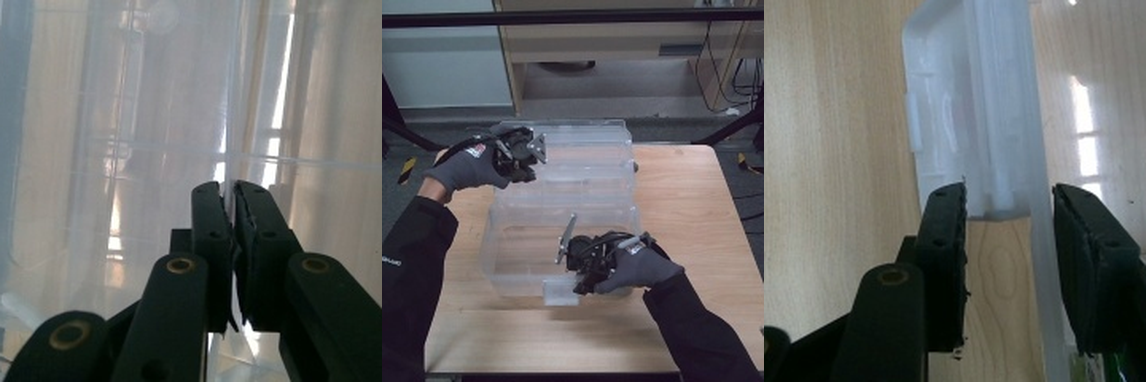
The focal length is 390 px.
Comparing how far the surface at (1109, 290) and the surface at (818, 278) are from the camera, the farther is the surface at (818, 278).
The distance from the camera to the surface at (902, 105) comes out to 18.6 centimetres.
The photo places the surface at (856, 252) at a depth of 18.7 centimetres.
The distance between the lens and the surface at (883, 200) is 18.6 centimetres.
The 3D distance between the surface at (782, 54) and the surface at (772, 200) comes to 7.2 centimetres.
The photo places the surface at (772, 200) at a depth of 19.2 centimetres.
